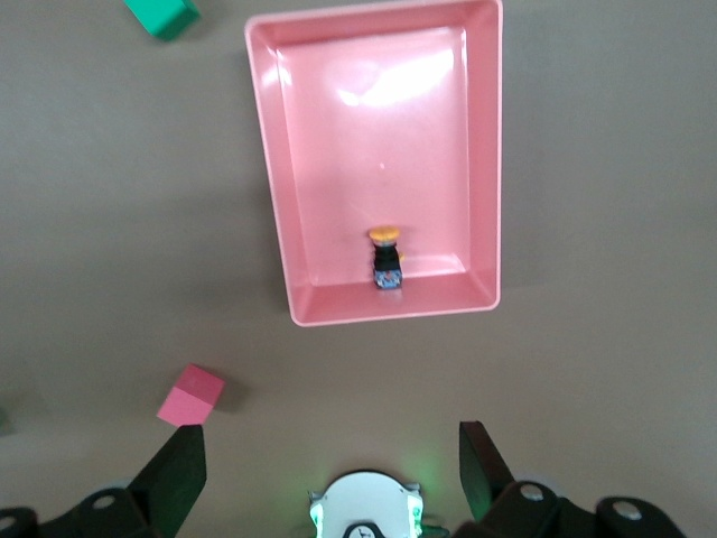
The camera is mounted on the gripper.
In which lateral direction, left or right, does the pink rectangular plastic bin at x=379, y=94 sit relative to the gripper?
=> Looks like right.
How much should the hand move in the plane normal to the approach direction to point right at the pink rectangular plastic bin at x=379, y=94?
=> Go 3.6 cm right and 22.5 cm up.
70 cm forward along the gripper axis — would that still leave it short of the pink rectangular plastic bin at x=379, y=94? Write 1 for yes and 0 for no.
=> 0
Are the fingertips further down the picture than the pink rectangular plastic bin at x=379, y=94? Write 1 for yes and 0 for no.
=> 1.
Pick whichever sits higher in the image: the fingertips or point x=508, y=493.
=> The fingertips are higher in the image.
